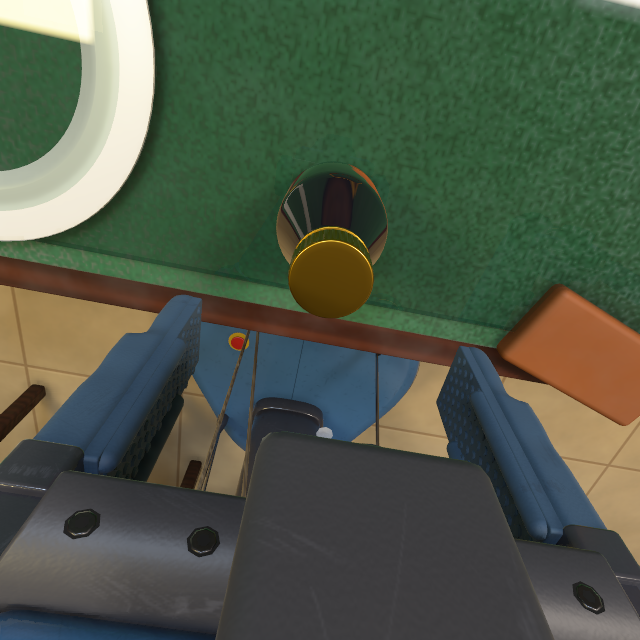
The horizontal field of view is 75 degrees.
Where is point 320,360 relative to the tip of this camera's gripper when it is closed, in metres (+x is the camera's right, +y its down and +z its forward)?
(-0.001, 0.082, 0.812)

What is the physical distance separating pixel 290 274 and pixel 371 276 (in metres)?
0.035

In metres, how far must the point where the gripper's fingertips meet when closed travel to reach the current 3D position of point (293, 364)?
0.827

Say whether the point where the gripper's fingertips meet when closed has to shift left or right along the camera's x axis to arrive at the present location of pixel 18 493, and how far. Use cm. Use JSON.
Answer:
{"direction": "left", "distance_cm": 5.6}

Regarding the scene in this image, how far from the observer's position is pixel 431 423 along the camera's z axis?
1.399 meters

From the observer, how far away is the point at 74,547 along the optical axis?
0.058 m

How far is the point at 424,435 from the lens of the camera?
1.425 meters

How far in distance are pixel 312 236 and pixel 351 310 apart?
3.7cm

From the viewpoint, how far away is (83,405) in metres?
0.093

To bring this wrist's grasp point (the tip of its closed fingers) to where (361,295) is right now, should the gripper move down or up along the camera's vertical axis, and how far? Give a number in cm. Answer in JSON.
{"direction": "up", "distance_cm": 2.3}

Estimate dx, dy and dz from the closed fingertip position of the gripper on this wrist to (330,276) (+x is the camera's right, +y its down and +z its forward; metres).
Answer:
(0.002, -0.031, 0.023)

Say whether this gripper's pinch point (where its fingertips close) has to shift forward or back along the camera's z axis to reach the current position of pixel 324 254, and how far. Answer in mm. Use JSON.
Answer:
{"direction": "forward", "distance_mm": 19}

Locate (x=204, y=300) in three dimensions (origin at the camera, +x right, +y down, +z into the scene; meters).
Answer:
(-0.093, -0.016, 0.335)

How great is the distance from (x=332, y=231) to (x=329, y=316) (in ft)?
0.125

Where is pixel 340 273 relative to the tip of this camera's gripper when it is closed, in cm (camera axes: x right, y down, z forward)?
(0.7, -3.3, 2.3)

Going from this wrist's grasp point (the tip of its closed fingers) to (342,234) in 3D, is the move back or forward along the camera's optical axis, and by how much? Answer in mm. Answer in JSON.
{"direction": "forward", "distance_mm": 26}

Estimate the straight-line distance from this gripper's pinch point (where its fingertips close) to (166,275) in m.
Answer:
0.205

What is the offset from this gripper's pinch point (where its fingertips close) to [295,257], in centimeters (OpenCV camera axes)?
(-1.3, -3.9, 2.0)

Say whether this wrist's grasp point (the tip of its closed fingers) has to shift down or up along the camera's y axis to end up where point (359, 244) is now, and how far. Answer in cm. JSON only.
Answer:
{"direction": "up", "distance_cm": 4.6}

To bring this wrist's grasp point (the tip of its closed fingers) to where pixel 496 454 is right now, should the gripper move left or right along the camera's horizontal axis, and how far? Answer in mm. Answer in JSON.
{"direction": "right", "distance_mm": 44}
